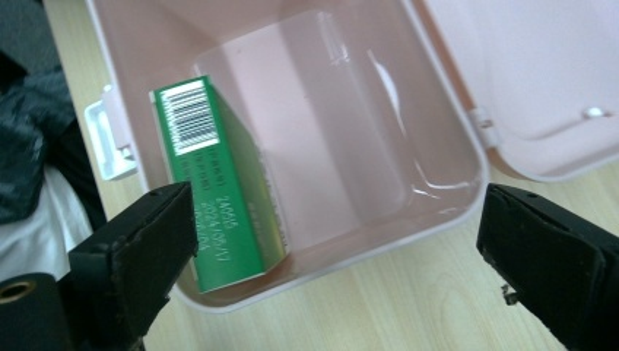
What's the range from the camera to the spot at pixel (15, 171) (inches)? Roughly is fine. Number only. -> 12
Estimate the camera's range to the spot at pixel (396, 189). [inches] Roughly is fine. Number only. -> 11
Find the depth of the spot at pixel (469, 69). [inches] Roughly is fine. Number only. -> 7
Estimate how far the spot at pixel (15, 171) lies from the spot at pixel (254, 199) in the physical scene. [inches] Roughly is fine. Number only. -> 12
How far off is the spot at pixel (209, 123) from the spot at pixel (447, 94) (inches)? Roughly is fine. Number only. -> 4
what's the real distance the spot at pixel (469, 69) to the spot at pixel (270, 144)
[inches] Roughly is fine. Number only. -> 7
